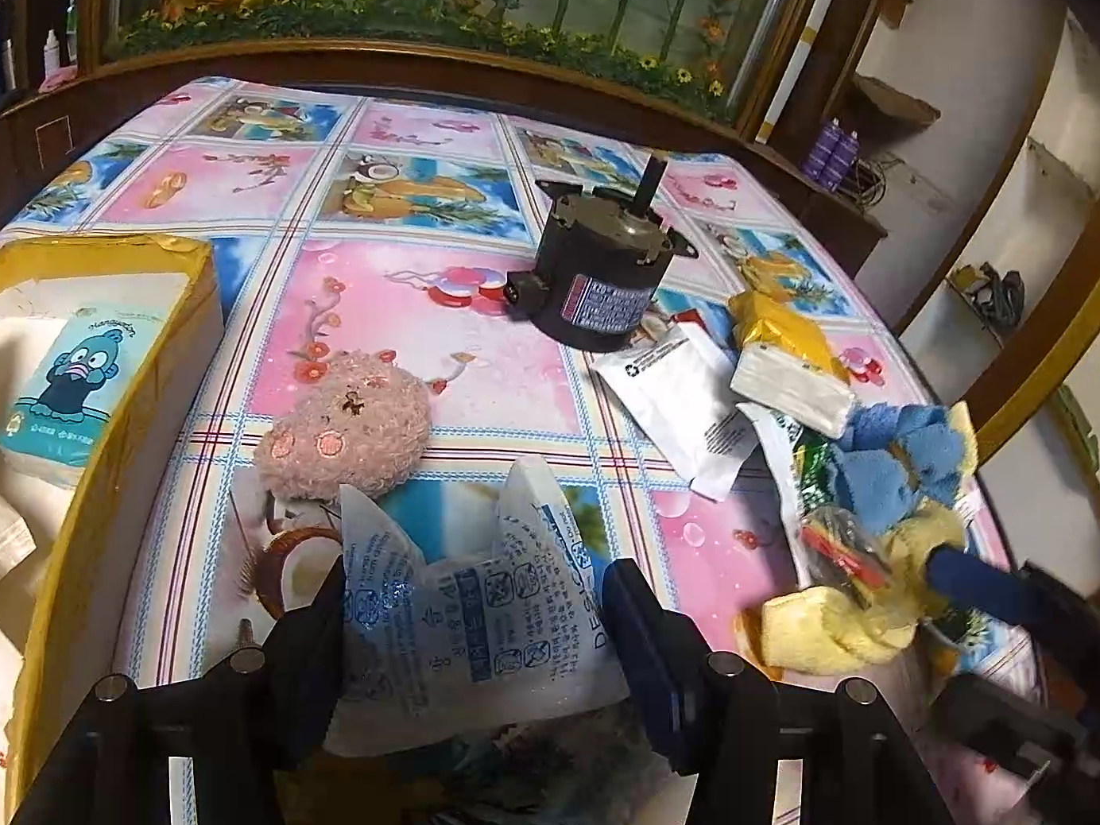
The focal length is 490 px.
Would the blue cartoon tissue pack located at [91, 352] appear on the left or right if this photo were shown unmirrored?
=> left
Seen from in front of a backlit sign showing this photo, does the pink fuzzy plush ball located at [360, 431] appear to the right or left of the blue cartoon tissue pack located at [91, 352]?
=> right
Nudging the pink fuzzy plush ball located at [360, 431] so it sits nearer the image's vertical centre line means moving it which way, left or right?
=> right
